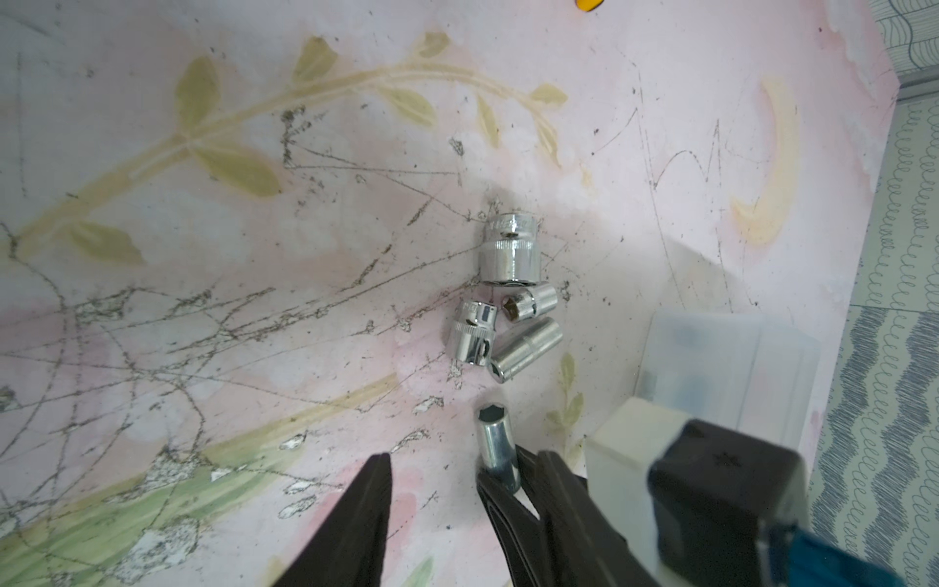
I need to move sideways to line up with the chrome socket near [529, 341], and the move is 3.9cm to the right.
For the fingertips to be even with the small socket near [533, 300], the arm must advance 10.0cm.
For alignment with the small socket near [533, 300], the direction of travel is right.
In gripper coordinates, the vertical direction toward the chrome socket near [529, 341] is down.
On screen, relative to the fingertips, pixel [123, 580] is lower.
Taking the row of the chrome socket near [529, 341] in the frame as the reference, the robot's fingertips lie below it.
